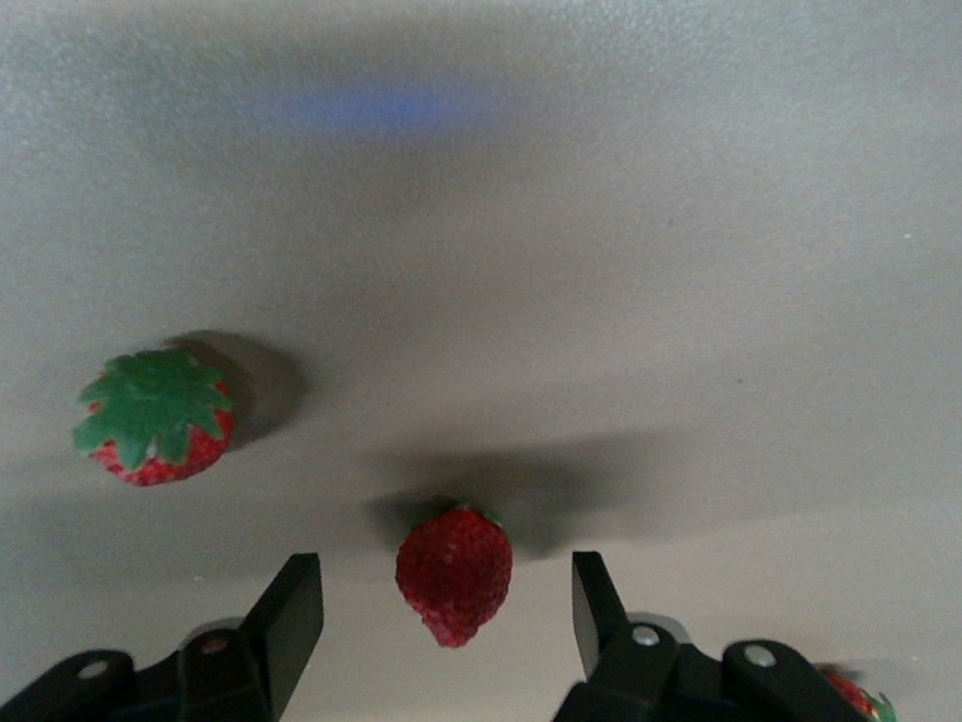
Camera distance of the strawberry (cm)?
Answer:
14.8 centimeters
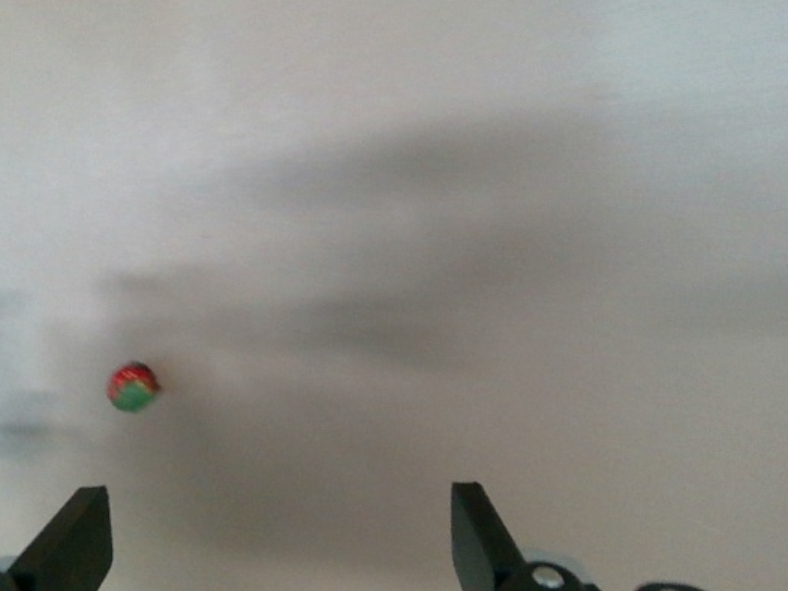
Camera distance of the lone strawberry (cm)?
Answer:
41.3 centimeters
